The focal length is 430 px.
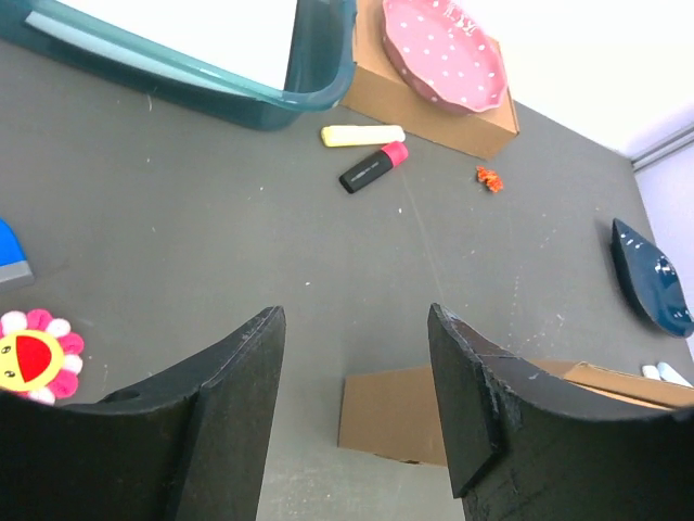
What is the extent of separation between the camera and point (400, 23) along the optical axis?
0.524 meters

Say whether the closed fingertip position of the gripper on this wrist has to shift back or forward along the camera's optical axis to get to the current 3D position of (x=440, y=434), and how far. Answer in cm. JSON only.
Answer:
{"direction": "forward", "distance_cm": 10.6}

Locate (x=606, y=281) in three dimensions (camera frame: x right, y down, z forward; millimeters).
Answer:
(401, 32, 663)

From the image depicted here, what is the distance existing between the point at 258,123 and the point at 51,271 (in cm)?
23.2

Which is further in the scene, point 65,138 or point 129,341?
point 65,138

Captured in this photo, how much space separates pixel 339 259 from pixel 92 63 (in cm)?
28.4

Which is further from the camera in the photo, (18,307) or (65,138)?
(65,138)

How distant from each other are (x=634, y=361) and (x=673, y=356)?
114mm

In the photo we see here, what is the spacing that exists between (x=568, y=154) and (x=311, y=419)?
66.5 cm

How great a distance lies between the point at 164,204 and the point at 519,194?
0.496 metres

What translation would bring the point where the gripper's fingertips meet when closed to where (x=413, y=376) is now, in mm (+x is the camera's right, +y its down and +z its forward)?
(41, 60, 145)

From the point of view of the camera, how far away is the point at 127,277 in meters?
0.336

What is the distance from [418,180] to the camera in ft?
1.770

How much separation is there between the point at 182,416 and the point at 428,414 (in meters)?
0.229

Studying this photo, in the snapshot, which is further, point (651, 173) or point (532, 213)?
point (651, 173)

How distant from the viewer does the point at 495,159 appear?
640 millimetres

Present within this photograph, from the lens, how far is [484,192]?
59.6cm

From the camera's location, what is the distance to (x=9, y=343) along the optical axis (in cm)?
26.9

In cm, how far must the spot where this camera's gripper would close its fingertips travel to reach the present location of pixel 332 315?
26.5

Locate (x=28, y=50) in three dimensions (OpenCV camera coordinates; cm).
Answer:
(-28.1, -18.3, 36.4)

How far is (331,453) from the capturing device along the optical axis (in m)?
0.362

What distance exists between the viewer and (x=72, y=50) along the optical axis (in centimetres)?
35.3

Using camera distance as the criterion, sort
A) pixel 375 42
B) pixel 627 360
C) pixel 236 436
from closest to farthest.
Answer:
pixel 236 436
pixel 375 42
pixel 627 360

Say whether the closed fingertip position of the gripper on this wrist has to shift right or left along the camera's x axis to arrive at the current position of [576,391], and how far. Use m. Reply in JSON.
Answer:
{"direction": "right", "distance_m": 0.040}

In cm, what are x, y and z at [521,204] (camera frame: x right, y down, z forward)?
(25.0, -8.4, 62.7)

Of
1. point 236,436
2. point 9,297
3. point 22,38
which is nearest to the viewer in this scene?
point 236,436

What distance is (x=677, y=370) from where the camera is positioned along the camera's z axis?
666mm
